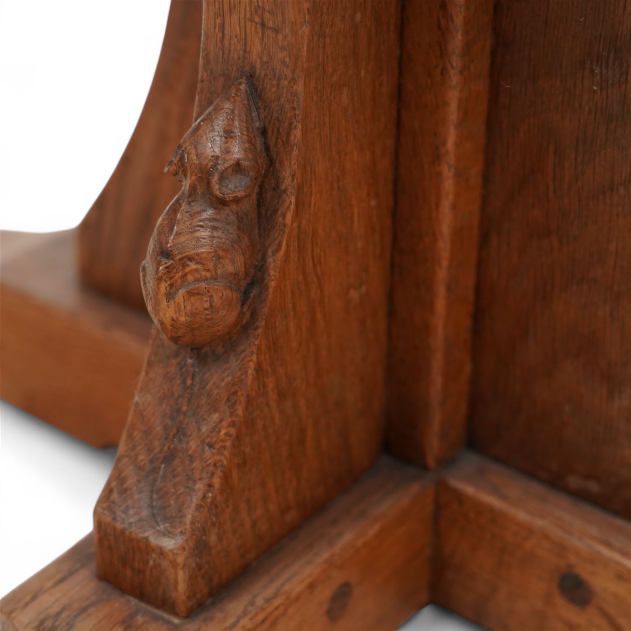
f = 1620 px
Input: the carved wooden mouse at pixel (x=209, y=226) how wide
A rough figure will do.
Output: 21 mm
Input: The carved wooden mouse at pixel (x=209, y=226) is how far from the camera?
(A) 1660 mm
(B) 344 mm
(C) 756 mm
(D) 157 mm
Output: (B) 344 mm
Input: wondering how long the carved wooden mouse at pixel (x=209, y=226) is
(A) 33 mm
(B) 58 mm
(C) 102 mm
(D) 19 mm
Output: (B) 58 mm
